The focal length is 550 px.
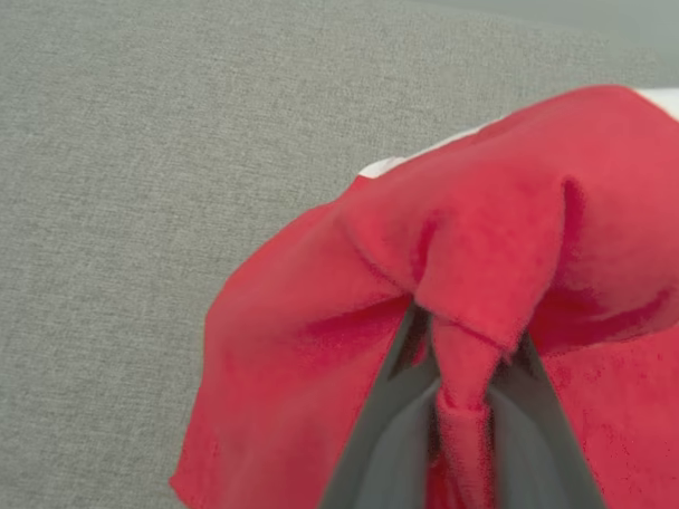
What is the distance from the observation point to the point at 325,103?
1.001 feet

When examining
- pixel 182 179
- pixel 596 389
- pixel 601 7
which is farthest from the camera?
pixel 601 7

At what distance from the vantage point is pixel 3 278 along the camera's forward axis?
262 millimetres

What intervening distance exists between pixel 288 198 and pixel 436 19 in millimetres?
166

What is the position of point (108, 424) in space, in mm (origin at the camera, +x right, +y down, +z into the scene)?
(-87, 65, 226)

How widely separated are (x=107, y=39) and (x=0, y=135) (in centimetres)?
7.9

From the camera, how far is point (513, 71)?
321mm

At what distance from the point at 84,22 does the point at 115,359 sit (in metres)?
0.209

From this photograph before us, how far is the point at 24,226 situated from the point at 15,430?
0.303ft

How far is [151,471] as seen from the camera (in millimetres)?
215

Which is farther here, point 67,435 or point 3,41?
point 3,41

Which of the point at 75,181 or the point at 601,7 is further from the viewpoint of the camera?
the point at 601,7

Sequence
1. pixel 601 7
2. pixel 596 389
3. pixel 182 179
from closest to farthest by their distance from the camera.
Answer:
pixel 596 389 → pixel 182 179 → pixel 601 7

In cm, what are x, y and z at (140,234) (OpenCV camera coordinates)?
(-9.0, -0.9, 26.9)

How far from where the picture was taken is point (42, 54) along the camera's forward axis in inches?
12.79

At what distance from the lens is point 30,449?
0.226m

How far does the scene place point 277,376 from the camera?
0.122 meters

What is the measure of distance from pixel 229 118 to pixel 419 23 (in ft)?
0.446

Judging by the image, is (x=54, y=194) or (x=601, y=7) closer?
(x=54, y=194)

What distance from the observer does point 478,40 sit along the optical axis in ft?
1.098

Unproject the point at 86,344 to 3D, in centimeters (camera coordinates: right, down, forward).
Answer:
(-10.2, 3.7, 24.5)

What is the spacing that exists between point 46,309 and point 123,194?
0.202ft

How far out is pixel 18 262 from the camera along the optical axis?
265mm
